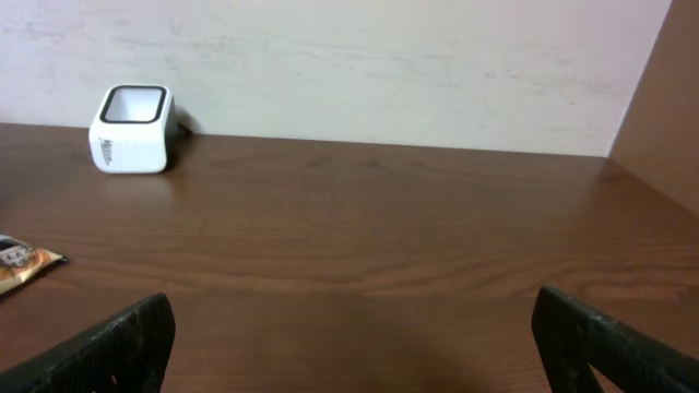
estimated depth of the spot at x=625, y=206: 50.0 cm.
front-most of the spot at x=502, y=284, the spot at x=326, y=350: The spot at x=326, y=350.
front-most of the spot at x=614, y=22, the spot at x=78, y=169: The spot at x=78, y=169.
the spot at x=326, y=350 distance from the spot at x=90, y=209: 32.0 cm.
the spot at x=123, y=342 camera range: 7.4 cm.
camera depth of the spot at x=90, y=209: 39.7 cm.
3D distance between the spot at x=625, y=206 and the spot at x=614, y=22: 29.1 cm.
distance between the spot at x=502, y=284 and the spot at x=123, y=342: 34.2 cm.
